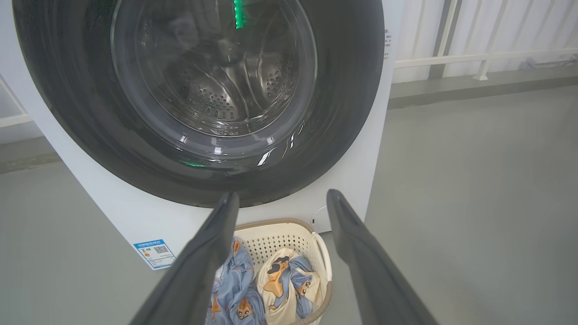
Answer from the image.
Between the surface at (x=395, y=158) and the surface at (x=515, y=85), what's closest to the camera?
the surface at (x=395, y=158)
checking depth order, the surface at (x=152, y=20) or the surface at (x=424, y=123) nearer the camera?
the surface at (x=152, y=20)
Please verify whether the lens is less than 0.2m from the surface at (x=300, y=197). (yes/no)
no
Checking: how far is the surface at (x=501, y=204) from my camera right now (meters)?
~0.642m
